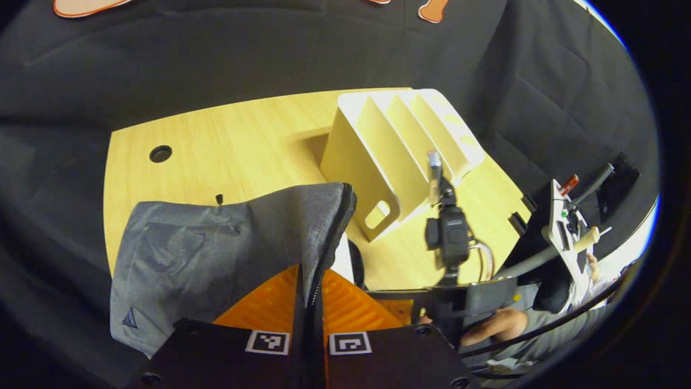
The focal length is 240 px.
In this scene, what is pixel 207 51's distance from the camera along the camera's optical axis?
13.79 inches

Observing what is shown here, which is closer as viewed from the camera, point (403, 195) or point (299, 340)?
point (299, 340)

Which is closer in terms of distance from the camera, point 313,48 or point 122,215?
point 122,215

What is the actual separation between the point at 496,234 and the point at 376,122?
515 millimetres

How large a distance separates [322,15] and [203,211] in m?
0.565

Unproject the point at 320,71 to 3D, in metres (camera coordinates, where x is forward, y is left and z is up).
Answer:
(0.607, 0.063, 0.411)

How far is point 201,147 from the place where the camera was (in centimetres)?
44.6

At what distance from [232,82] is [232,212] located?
1.282ft

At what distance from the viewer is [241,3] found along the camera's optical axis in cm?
27.4

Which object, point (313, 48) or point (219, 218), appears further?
point (313, 48)

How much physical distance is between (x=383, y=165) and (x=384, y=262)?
220mm

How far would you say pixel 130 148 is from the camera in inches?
14.49

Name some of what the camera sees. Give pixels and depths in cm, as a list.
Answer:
- cream bookshelf rack [395, 148]: 43.4 cm
- stand [448, 229]: 25.9 cm
- pale wooden table [220, 148]: 46.2 cm

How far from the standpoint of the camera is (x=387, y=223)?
397 mm

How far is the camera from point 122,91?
282mm

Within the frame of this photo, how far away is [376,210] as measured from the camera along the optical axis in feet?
1.652

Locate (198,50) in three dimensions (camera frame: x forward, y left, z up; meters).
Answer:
(0.333, 0.296, 0.343)

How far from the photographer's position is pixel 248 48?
40.3cm
